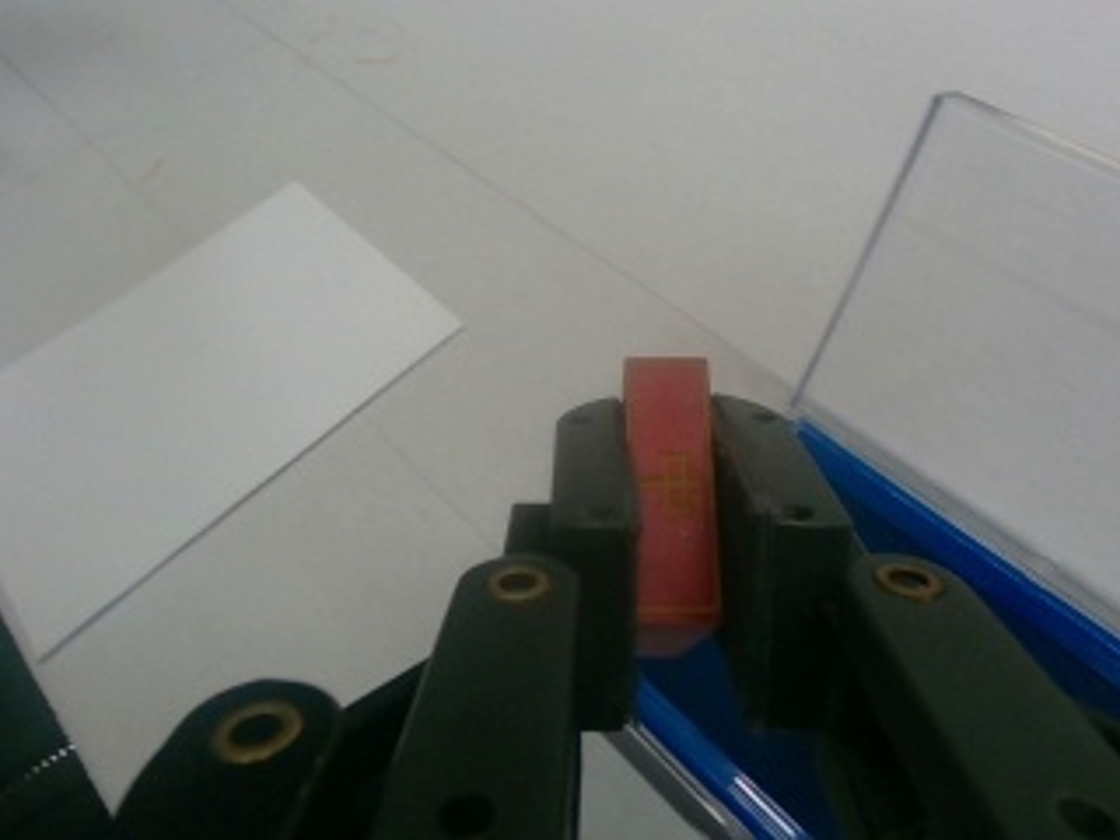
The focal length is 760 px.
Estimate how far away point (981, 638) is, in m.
0.06
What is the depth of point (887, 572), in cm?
7.3
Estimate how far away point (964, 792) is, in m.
0.05
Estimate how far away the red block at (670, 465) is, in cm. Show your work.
Real size ≈ 3.9 cm
Edges: (665, 360), (680, 653)
Size in the image = sqrt((680 - 665)^2 + (653 - 360)^2) = 293 px
Distance = focal length * real size / size in the image = 760 * 3.9 / 293 = 10.1 cm
